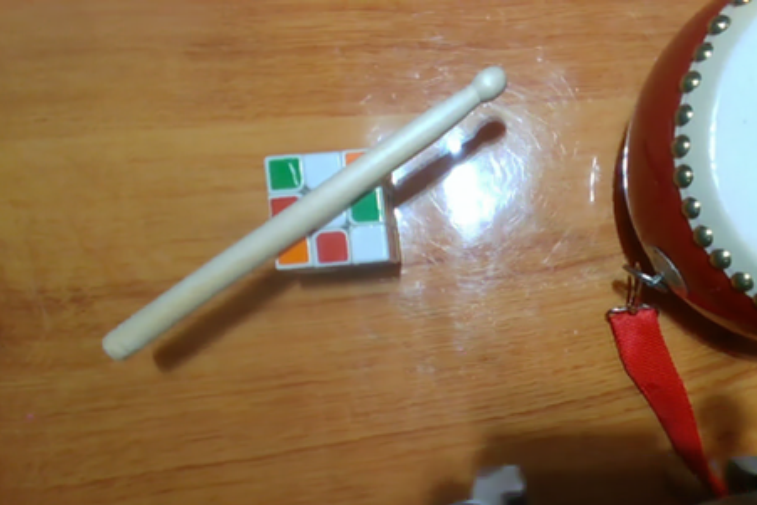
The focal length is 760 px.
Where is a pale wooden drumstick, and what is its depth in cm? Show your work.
Location: (355, 182)
Edge pixels: (107, 353), (504, 77)
Size in pixels = sqrt((504 - 107)^2 + (353 - 77)^2) = 484 px
Physical size ≈ 22.4 cm
Depth = focal length * physical size / size in pixels = 760 * 22.4 / 484 = 35.2 cm
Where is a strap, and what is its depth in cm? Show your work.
Location: (635, 324)
Edge pixels: (629, 310), (691, 471)
Size in pixels = sqrt((691 - 629)^2 + (471 - 310)^2) = 173 px
Physical size ≈ 9.7 cm
Depth = focal length * physical size / size in pixels = 760 * 9.7 / 173 = 42.6 cm
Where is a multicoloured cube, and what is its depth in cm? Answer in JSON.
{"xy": [355, 242], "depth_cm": 36.9}
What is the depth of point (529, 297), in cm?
42.7
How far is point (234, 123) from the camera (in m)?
0.42
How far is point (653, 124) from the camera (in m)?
0.34
